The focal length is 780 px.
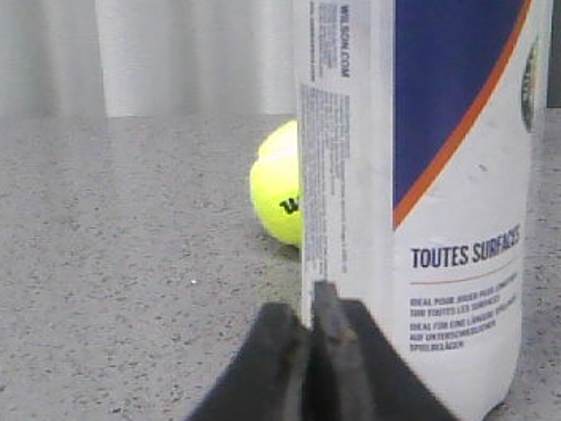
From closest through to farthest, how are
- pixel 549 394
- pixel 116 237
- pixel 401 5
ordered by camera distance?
1. pixel 401 5
2. pixel 549 394
3. pixel 116 237

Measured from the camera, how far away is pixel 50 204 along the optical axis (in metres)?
0.479

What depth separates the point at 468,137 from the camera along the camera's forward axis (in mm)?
213

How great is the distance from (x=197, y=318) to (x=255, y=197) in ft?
0.240

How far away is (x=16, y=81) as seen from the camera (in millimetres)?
678

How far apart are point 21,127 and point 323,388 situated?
0.595m

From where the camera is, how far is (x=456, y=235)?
22.4cm

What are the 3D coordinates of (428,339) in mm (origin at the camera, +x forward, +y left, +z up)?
(235, -45, -39)

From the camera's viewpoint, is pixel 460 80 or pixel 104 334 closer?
pixel 460 80

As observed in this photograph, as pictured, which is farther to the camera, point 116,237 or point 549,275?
point 116,237

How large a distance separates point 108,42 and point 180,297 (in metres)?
0.355

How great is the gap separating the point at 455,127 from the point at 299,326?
11.5 centimetres

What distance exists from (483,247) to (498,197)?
15 mm

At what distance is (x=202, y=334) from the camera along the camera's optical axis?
328 mm

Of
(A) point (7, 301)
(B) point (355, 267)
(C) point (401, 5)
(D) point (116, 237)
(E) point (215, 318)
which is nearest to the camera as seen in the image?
(C) point (401, 5)

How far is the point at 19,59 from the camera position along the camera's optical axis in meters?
0.672

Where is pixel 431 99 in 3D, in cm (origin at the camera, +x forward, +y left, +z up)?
(20.8, -4.1, 3.0)

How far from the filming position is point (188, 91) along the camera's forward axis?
2.250 feet

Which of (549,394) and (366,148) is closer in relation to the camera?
(366,148)

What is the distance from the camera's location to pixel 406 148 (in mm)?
214

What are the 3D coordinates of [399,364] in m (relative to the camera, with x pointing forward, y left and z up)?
(0.097, -0.015, -0.019)

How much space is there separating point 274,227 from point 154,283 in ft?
0.205

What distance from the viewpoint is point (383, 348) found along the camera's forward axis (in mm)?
102
